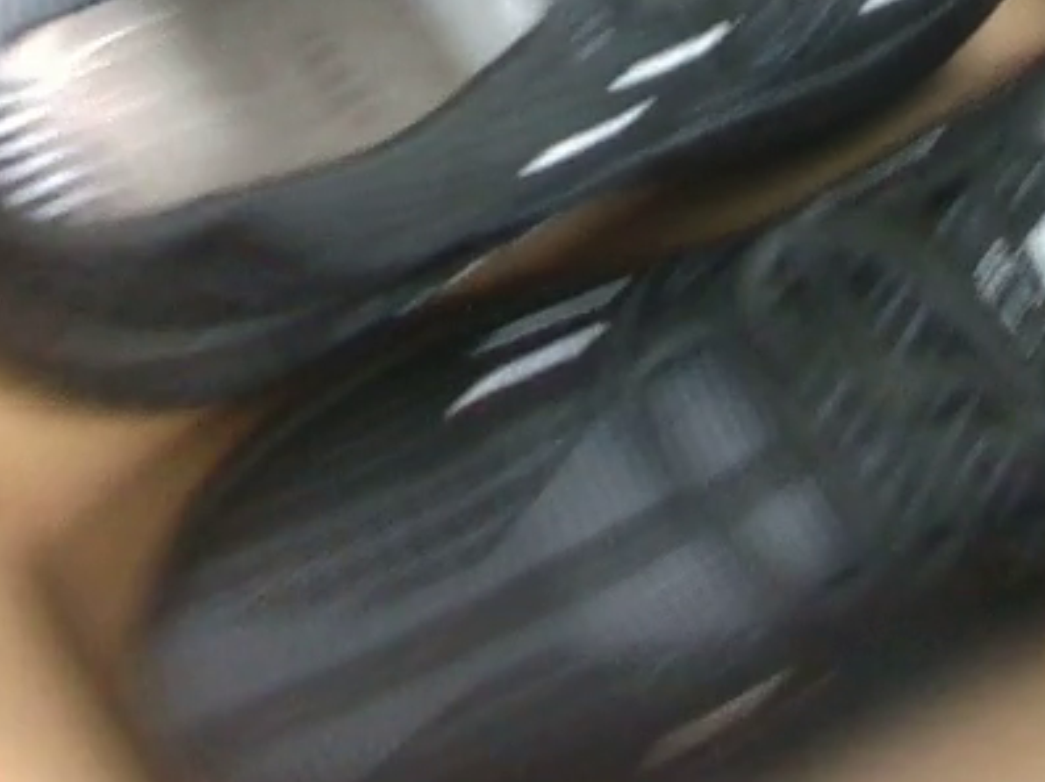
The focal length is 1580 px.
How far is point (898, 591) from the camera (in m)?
0.238
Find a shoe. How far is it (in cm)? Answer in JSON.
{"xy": [564, 551], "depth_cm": 23.6}
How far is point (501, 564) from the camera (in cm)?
23.6
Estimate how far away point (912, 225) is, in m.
0.249
